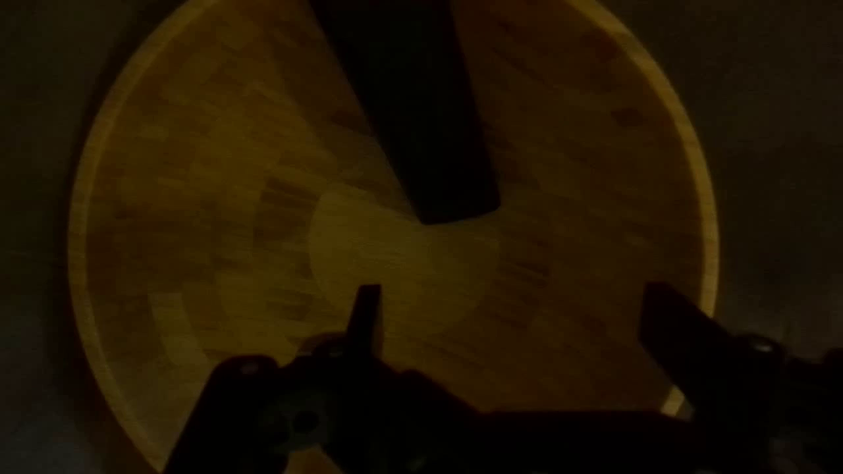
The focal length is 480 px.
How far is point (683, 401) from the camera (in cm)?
23.7
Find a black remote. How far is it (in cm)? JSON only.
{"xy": [421, 118], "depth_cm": 25.5}
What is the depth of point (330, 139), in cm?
30.6
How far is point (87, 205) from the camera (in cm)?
20.3
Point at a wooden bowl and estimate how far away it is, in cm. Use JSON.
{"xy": [388, 264], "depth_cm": 33.3}
